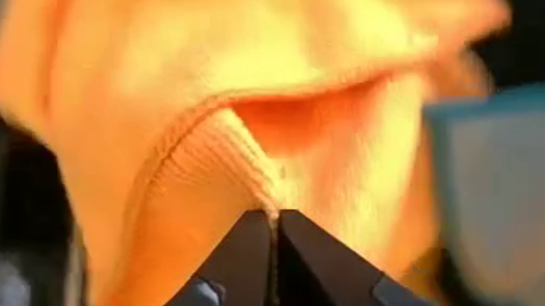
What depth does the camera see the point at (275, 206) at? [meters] roughly 0.113 meters
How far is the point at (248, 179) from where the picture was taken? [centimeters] roughly 11.4 centimeters
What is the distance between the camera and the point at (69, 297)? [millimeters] roughly 230 millimeters
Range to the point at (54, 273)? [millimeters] roughly 232 millimeters
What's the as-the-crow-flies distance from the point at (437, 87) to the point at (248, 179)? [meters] roughly 0.092 meters
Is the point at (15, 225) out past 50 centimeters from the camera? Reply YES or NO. NO
